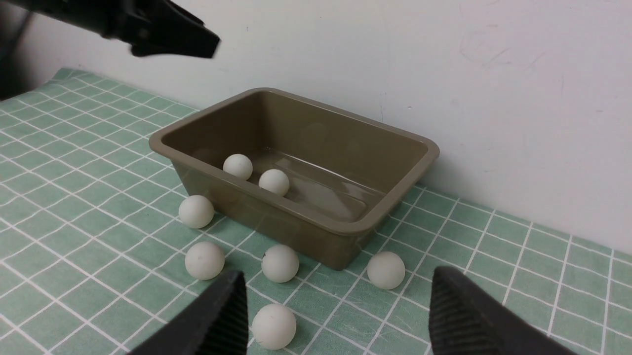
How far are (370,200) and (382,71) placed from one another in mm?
182

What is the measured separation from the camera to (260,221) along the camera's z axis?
1.769 feet

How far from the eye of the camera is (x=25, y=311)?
0.45 metres

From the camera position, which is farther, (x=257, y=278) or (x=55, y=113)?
(x=55, y=113)

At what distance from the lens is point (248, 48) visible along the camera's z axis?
2.391 feet

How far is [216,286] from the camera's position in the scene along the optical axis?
103mm

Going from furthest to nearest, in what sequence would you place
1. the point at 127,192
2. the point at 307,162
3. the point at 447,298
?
the point at 307,162 > the point at 127,192 > the point at 447,298

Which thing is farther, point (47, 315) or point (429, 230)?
point (429, 230)

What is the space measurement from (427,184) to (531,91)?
202 mm

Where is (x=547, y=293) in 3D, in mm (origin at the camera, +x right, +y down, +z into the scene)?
(252, 123, 511)

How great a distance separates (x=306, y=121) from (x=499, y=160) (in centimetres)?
28.2

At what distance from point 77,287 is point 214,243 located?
0.485ft

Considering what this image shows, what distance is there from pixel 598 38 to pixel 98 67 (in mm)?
924

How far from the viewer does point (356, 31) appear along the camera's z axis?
0.62 metres

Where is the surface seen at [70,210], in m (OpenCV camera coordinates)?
(-0.333, 0.033, 0.589)

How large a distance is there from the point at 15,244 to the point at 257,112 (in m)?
0.36

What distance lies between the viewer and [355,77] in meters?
0.66

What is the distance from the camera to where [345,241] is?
1.529ft

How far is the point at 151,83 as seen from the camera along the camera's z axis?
901 millimetres

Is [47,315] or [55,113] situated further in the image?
[55,113]

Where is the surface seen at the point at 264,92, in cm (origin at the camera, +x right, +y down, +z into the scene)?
(-9.5, -14.5, 70.0)

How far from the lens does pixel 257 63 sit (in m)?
0.74

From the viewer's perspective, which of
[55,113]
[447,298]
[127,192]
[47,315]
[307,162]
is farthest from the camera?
[55,113]
